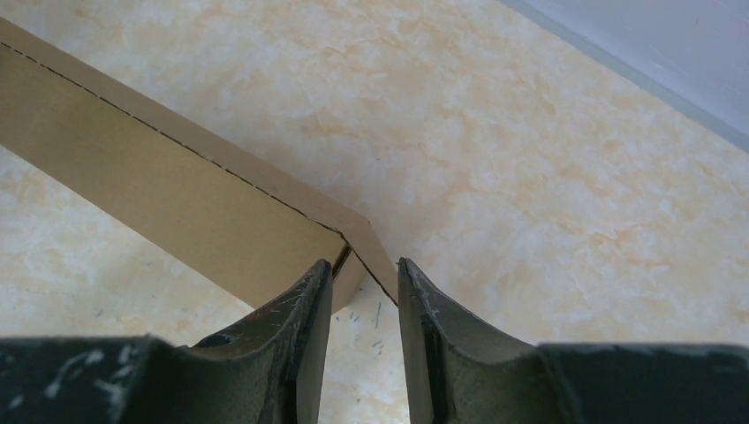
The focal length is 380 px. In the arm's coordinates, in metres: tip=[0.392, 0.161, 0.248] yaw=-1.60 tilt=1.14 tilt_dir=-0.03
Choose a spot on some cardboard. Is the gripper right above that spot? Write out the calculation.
Cardboard: at (238, 220)
Spot straight below the gripper: (365, 299)
Error right in the picture: about -0.064 m
Error up in the picture: about 0.028 m
Picture right, in the arm's axes = (cos(yaw), sin(yaw)) = (cos(-1.60), sin(-1.60)) = (-0.029, -1.000)
Picture up, in the arm's axes = (-sin(yaw), cos(yaw)) = (1.000, -0.029)
Move = error right * picture right + error up * picture up = -0.064 * (-0.029, -1.000) + 0.028 * (1.000, -0.029) = (0.030, 0.063) m
Goal = tip + move = (0.392, 0.161) + (0.030, 0.063) = (0.422, 0.224) m
Distance to move = sqrt(0.030^2 + 0.063^2) = 0.070 m
Lined up (within 0.02 m)? 0.070 >= 0.02, so no
